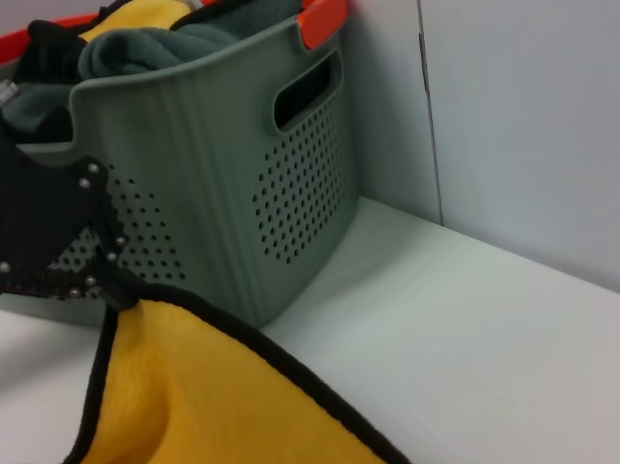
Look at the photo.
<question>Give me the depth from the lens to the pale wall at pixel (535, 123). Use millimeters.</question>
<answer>Roughly 405 millimeters from the viewpoint.</answer>
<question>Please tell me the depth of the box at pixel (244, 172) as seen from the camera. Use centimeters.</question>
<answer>37 centimeters from the camera.</answer>
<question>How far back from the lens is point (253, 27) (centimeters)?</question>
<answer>The depth is 40 centimeters.</answer>
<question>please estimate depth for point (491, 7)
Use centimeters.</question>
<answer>I'd say 39 centimeters.</answer>
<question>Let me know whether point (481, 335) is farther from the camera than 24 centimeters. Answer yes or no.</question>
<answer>yes</answer>
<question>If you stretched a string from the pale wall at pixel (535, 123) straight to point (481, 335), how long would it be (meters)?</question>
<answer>They're about 0.15 meters apart.</answer>
